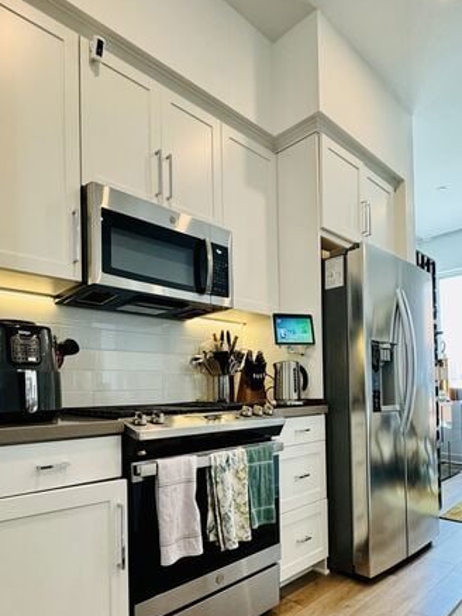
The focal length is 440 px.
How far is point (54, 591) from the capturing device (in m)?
1.16

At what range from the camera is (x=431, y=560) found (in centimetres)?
234

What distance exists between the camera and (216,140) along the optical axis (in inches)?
98.1

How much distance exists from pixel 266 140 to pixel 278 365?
1356 millimetres

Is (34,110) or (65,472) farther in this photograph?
(34,110)

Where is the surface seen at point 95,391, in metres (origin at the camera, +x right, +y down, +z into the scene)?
(-0.65, 0.41, 2.05)

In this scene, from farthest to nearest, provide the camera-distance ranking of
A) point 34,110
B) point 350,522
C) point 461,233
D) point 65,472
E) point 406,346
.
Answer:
point 461,233, point 406,346, point 350,522, point 34,110, point 65,472

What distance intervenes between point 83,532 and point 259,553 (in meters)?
0.83

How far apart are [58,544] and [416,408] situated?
2.12 meters

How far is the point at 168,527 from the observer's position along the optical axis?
139cm

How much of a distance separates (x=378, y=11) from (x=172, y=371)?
2272mm

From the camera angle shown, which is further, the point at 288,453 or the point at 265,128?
the point at 265,128

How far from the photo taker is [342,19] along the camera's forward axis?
277 centimetres

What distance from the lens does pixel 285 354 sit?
8.53 feet

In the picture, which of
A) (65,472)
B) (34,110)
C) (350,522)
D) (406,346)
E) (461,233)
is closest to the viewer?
(65,472)

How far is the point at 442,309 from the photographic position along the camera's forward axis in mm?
5843

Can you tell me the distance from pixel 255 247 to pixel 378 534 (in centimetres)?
173

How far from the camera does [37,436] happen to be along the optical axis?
1.22m

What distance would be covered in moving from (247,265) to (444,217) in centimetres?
395

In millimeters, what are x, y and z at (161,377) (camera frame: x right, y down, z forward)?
(-372, 382, 2308)

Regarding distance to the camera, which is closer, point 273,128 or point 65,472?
point 65,472

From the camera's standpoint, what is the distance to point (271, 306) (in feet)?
8.65

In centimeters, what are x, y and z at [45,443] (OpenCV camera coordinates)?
(-55, 41, 125)
